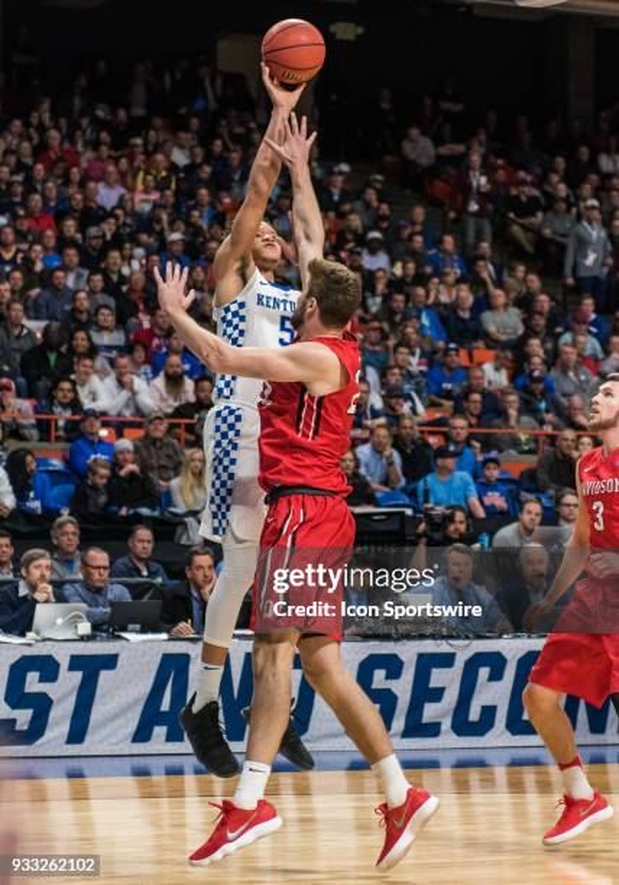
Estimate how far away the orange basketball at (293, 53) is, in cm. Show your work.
Edges: (293, 18), (293, 88)
True size ≈ 32.9 cm
Size in pixels = 88 − 18 = 70 px
Focal length ≈ 1620 px
Distance from the camera = focal length × true size / size in pixels = 1620 × 32.9 / 70 = 761.4 cm
